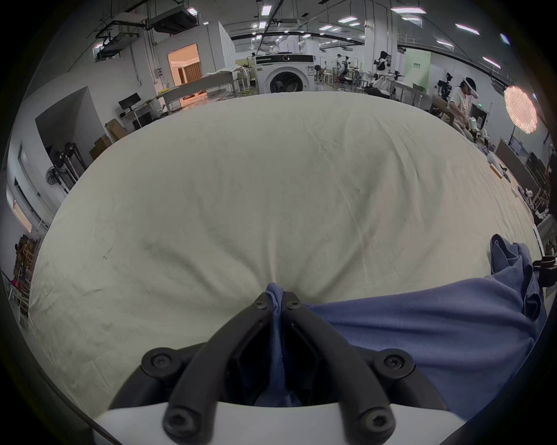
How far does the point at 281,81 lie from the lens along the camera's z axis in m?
1.346

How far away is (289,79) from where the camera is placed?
1.327m

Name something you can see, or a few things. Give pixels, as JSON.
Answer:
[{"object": "shirt", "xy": [422, 324]}]

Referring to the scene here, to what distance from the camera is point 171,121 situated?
0.439 meters

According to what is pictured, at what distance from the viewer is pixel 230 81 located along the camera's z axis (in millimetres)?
1214

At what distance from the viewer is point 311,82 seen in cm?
131.0
